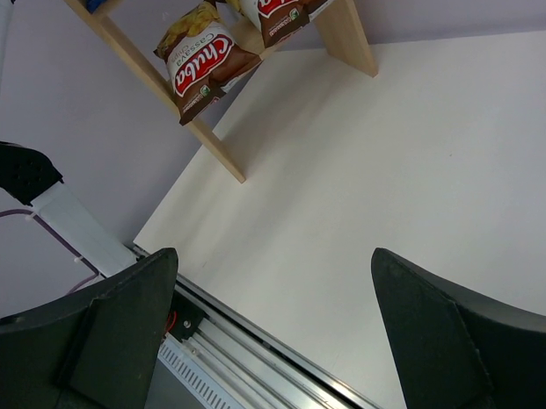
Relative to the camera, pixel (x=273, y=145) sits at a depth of 82.6 centimetres.
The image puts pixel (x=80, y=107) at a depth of 78.1 centimetres.
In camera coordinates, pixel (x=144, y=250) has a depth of 86.3 centimetres.
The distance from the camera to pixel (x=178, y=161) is 99.7 centimetres.
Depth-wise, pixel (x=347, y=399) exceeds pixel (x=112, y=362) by 37.1 centimetres.
